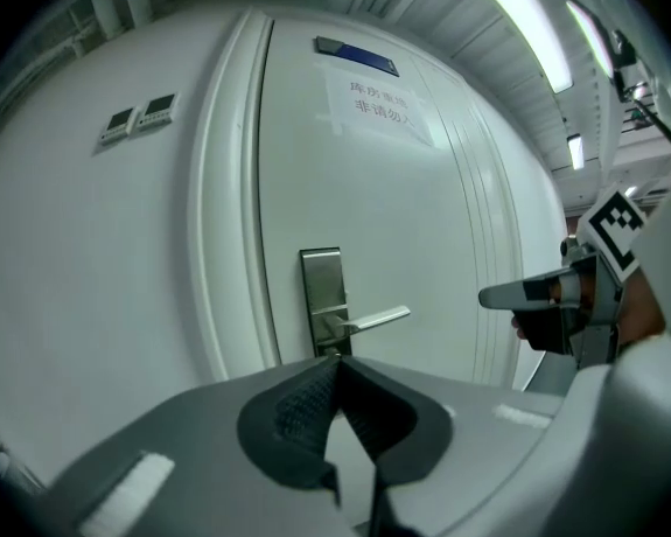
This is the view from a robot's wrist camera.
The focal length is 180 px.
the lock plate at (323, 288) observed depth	287 mm
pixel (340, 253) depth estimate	300 mm
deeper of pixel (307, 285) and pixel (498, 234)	Pixel (498, 234)
